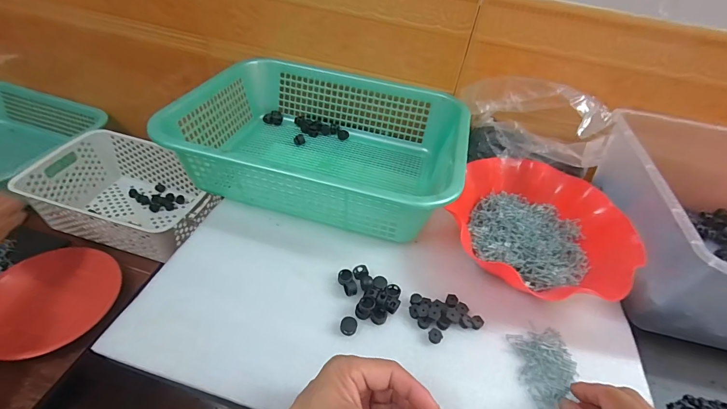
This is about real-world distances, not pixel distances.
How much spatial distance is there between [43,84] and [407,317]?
1.049 meters

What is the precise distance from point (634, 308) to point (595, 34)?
0.358 meters

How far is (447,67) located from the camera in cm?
57.4

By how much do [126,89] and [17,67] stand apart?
0.236 meters

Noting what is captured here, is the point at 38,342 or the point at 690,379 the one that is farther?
the point at 38,342

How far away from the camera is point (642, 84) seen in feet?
1.713

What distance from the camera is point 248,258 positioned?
0.436 m

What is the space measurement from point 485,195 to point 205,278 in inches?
14.91

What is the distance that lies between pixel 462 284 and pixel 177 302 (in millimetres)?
315

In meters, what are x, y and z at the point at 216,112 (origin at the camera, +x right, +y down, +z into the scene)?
(-0.226, -0.143, 0.562)

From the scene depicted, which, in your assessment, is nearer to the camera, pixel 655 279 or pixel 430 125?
pixel 655 279

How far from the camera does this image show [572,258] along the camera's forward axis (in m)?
0.455

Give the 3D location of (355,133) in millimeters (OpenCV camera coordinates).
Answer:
(-15, -125, 645)

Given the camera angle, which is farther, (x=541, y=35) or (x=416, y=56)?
(x=416, y=56)

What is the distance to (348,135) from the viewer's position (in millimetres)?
636

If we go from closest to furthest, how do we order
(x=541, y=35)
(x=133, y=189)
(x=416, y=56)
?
(x=541, y=35) → (x=416, y=56) → (x=133, y=189)

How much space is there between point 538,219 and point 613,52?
25.5 cm

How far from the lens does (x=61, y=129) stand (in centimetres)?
93.8

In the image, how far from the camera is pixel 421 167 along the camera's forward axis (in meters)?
0.599

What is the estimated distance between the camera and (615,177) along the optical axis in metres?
0.506

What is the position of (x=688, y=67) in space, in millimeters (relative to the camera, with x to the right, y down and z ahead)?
(434, -183, 486)

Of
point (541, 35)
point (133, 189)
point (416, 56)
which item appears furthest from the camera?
point (133, 189)

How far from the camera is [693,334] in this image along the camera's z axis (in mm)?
396
